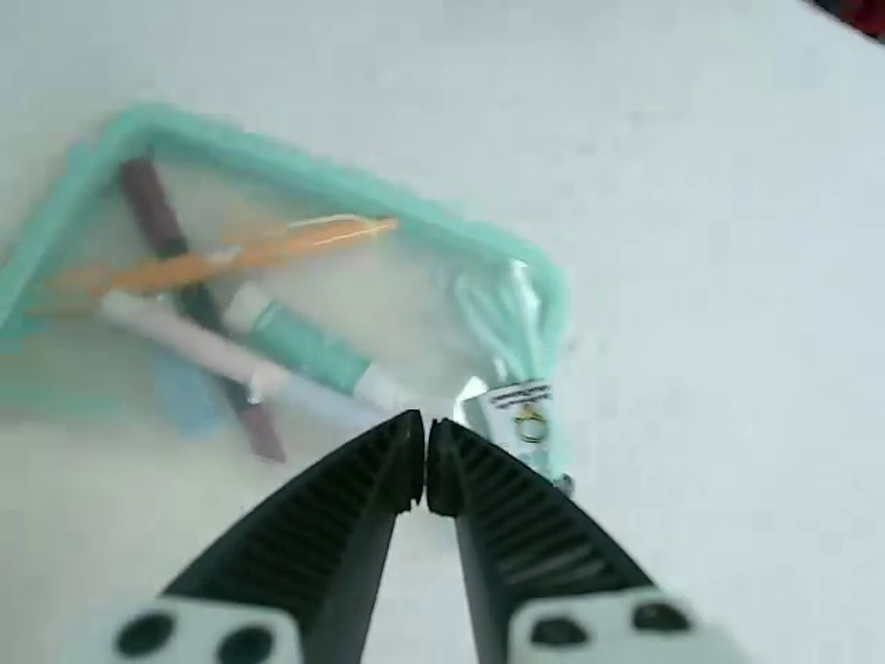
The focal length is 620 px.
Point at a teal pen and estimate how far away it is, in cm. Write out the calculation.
Position in the image: (271, 328)
Edge pixels: (308, 376), (333, 337)
Span in pixels = √((333 - 308)² + (376 - 337)²) = 46 px
True span ≈ 1.9 cm
Distance from the camera = focal length · true span / span in pixels = 620 · 1.9 / 46 = 25.6 cm
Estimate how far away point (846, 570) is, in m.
0.304
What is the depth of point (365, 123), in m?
0.286
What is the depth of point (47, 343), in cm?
24.5
